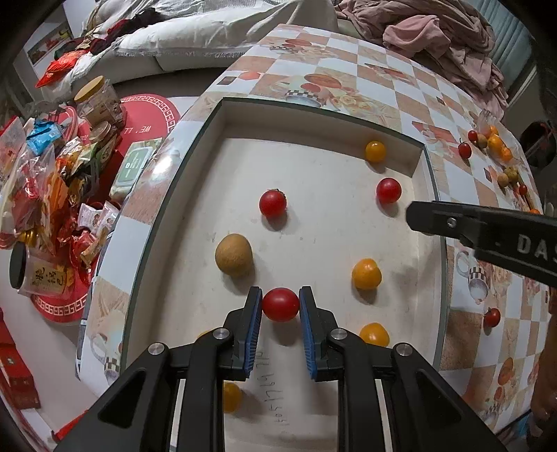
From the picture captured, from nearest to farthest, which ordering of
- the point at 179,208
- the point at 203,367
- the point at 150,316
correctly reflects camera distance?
the point at 203,367 < the point at 150,316 < the point at 179,208

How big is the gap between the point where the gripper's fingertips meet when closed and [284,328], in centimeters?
2.7

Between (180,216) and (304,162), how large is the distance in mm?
117

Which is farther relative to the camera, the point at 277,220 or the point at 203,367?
the point at 277,220

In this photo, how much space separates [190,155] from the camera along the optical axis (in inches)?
5.91

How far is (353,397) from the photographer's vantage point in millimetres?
45

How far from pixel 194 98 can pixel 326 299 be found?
1309 mm

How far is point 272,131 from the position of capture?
19.8 cm

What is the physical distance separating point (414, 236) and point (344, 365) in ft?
0.50

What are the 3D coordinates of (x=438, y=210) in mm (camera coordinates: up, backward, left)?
(15, -97, -89)

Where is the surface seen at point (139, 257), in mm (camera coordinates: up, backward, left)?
(-17, -153, 120)

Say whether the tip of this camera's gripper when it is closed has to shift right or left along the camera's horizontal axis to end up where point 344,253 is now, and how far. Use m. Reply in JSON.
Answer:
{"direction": "right", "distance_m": 0.048}

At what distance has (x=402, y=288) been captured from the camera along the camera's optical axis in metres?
0.15

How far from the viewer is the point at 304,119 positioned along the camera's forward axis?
18.2 centimetres

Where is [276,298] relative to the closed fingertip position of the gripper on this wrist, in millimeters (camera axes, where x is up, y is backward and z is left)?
(1, 17, 2)

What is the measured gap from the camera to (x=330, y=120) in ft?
0.58

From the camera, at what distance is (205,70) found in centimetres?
105.9

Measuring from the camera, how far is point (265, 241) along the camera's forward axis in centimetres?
15.7

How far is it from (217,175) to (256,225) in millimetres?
60

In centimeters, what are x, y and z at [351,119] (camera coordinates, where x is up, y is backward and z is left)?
(11.1, -17.1, -6.6)

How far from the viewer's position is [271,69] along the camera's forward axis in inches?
9.72

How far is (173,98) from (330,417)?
147.5 cm

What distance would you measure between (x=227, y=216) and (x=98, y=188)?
0.38 metres

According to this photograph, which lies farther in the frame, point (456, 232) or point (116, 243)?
point (116, 243)

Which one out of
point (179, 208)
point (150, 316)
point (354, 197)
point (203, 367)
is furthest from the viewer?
point (354, 197)

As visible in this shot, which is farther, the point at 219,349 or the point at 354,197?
the point at 354,197

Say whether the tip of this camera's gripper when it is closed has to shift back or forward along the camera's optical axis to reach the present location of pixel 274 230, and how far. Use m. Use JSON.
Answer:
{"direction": "forward", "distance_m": 0.030}
